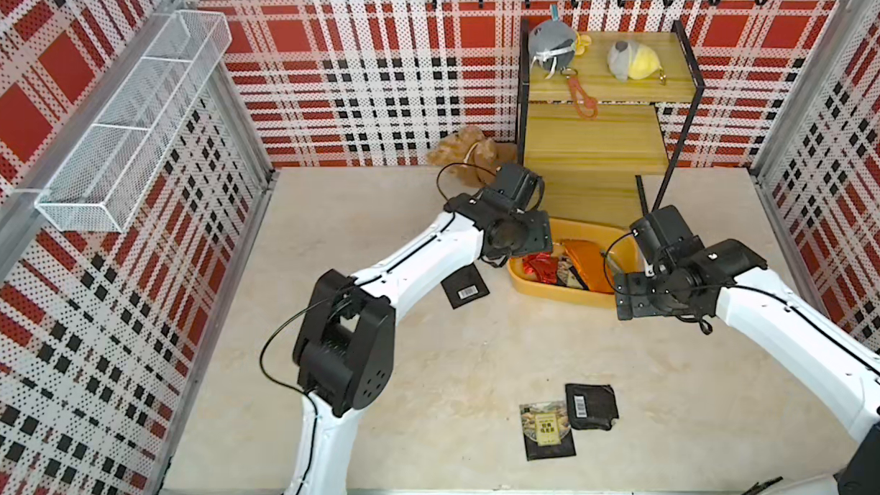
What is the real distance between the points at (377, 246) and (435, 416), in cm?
38.8
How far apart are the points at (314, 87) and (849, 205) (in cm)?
108.5
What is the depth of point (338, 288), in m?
0.543
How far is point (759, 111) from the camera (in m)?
1.159
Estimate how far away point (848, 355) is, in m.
0.473
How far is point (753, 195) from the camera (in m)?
1.206
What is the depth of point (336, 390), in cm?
54.3
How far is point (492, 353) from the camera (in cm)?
94.8
